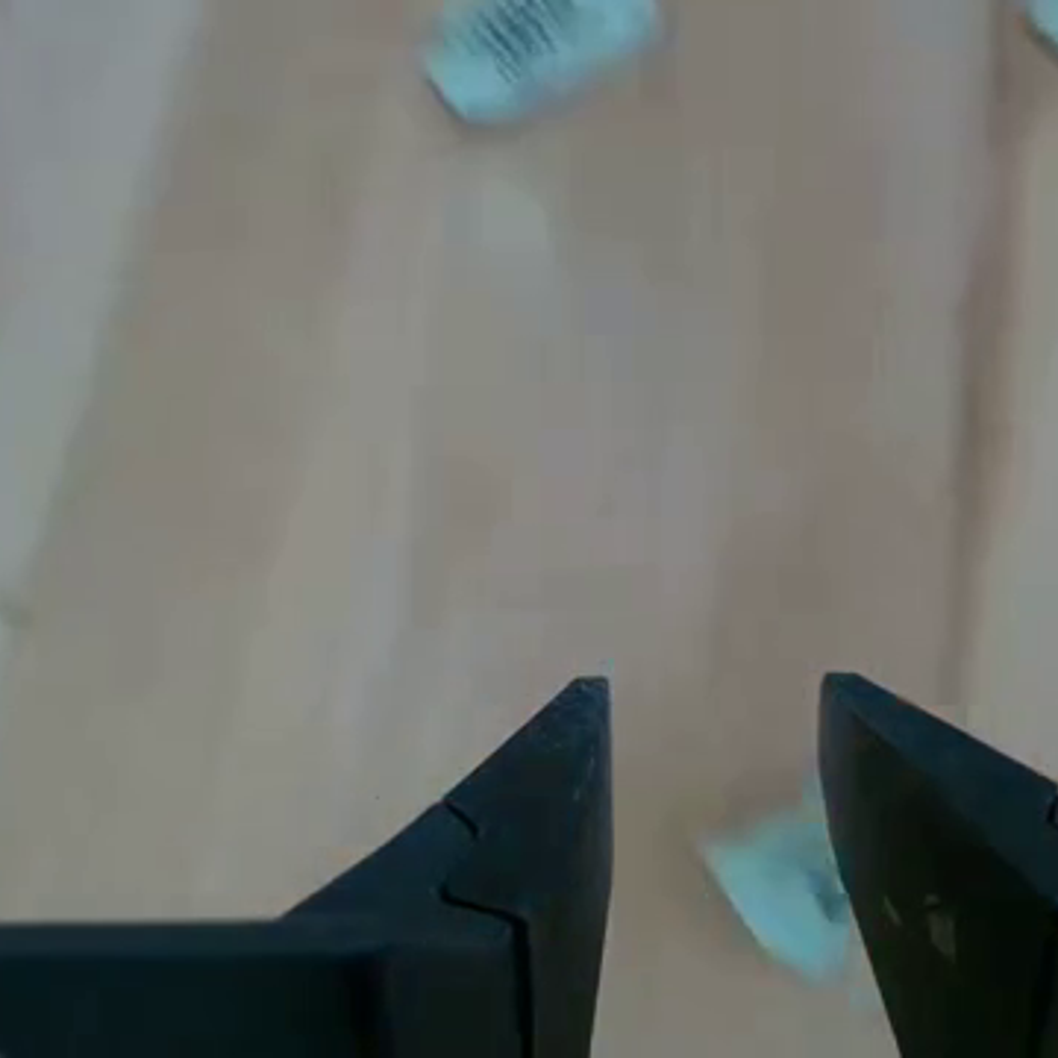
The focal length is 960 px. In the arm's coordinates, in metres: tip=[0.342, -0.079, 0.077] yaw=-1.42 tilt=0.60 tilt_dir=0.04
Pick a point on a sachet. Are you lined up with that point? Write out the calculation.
Sachet: at (783, 880)
Spot straight below the gripper: (642, 738)
Gap right in the image ~ 0.026 m
Gap up in the image ~ -0.027 m
Image right, in the arm's axes = (cos(yaw), sin(yaw)) = (cos(-1.42), sin(-1.42)) = (0.150, -0.989)
Image up, in the arm's axes = (-sin(yaw), cos(yaw)) = (0.989, 0.150)
Move = gap right * image right + gap up * image up = 0.026 * (0.150, -0.989) + (-0.027) * (0.989, 0.150) = (-0.023, -0.030) m
New position = tip + move = (0.342, -0.079) + (-0.023, -0.030) = (0.319, -0.109) m
Distance to move = sqrt((-0.023)**2 + (-0.030)**2) = 0.038 m
Lined up (within 0.02 m)? 0.038 >= 0.02, so no
